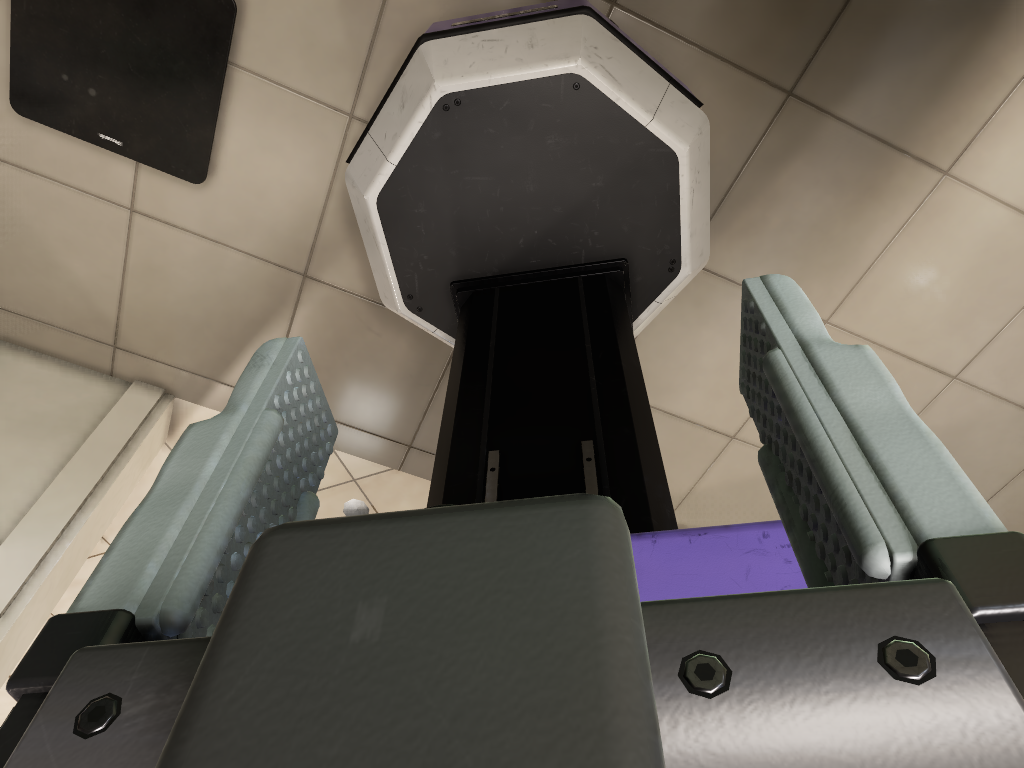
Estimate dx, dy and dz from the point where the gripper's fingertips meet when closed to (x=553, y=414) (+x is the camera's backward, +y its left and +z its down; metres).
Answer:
(-0.557, -0.040, 0.036)

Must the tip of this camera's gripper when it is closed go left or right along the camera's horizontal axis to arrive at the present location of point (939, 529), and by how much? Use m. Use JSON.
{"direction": "right", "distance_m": 0.049}

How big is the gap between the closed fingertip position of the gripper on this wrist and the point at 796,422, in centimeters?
6.6

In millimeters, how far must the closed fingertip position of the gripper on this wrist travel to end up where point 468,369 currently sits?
655

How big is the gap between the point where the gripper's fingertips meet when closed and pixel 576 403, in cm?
57.0

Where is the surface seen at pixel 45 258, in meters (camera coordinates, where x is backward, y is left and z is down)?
(-1.254, 0.836, -0.225)

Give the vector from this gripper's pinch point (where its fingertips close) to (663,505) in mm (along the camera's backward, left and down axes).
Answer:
(-450, -129, 111)

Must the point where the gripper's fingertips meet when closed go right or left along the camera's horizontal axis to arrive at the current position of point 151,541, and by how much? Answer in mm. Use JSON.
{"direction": "left", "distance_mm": 57}

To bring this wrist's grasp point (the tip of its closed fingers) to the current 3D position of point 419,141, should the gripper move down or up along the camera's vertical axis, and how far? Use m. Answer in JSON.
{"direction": "up", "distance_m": 0.298}

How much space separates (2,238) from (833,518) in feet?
4.922

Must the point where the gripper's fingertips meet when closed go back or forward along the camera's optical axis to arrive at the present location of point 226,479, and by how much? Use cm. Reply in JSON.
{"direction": "back", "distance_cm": 4.1}

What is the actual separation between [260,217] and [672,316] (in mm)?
751

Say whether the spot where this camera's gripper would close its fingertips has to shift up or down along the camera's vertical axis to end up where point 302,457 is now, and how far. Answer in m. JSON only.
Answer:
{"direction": "down", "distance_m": 0.021}

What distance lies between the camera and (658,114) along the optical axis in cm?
86.3

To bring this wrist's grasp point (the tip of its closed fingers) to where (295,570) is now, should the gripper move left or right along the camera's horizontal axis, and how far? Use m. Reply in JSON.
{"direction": "left", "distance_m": 0.019}

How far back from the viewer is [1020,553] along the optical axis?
0.260 ft

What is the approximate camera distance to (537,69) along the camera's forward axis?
82.5 cm

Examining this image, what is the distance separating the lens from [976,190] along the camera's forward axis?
114.6 cm

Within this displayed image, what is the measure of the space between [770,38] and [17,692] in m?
1.169

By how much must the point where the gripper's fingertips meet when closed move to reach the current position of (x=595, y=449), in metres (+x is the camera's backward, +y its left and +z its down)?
(-0.502, -0.076, 0.067)
